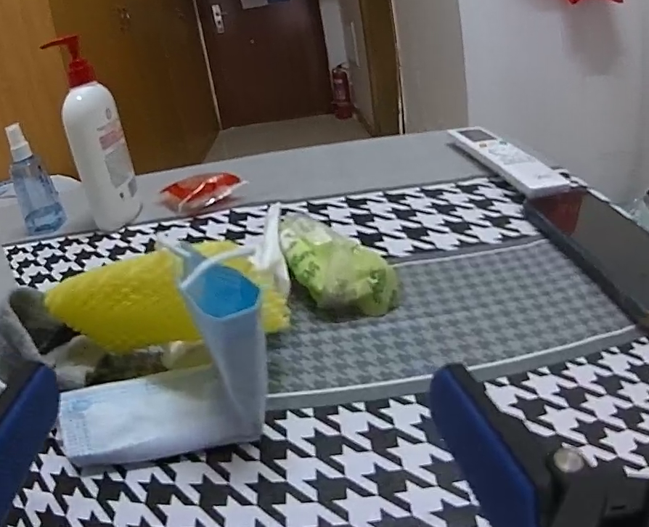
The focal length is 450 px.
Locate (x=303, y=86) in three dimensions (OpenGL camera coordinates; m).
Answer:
(-0.146, 1.545, -3.698)

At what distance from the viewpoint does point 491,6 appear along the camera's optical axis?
3.639 ft

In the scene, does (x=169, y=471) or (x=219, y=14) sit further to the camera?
(x=219, y=14)

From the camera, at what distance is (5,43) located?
109.9 cm

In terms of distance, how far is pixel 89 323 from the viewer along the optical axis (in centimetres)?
19.9

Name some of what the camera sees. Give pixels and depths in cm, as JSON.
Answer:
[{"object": "remote", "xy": [512, 165], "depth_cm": 39.2}, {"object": "white pump bottle", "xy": [98, 151], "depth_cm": 36.6}, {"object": "houndstooth mat", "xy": [316, 507], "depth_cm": 16.0}, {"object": "blue face mask", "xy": [185, 398], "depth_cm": 19.6}, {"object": "green bag", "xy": [337, 271], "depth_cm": 25.2}, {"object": "small blue spray bottle", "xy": [33, 194], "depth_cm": 40.8}]

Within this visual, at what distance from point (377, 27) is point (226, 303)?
109.40 inches

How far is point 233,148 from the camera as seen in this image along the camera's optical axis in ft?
10.687

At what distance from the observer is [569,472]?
69 mm

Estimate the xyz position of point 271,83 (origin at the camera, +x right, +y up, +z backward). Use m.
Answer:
(-0.425, 1.572, -3.663)

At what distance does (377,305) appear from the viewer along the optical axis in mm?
260

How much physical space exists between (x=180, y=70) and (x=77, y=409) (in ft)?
9.680

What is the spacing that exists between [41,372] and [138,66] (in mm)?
2223

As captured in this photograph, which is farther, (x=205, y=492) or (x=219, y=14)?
(x=219, y=14)

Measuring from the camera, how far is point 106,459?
0.559ft

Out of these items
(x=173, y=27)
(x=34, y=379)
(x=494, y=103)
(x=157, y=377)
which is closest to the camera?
(x=34, y=379)

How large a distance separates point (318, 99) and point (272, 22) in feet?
2.596

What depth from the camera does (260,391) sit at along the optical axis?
0.169 meters
